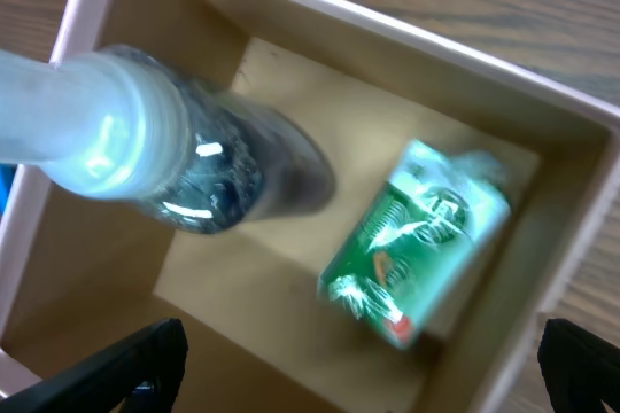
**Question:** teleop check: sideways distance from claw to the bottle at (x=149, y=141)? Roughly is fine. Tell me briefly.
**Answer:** 6 centimeters to the left, more or less.

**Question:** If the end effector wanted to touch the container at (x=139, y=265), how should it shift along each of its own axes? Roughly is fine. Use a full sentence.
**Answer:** Move 13 centimeters to the left, 6 centimeters down and 12 centimeters forward.

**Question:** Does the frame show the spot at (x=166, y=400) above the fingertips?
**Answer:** No.

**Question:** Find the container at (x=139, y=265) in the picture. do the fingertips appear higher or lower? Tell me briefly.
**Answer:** The fingertips are lower in the picture.

